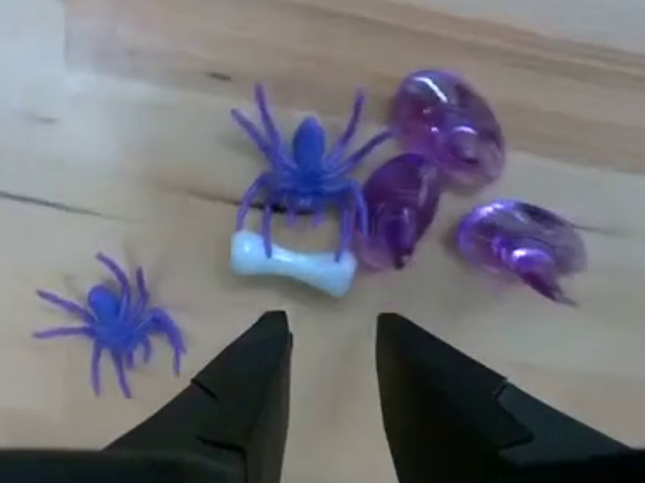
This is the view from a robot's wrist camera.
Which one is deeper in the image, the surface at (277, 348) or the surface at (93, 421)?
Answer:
The surface at (93, 421).
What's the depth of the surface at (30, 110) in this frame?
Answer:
About 0.101 meters.
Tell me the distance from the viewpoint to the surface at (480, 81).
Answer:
About 0.096 meters.
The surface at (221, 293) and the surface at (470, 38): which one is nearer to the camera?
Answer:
The surface at (470, 38).
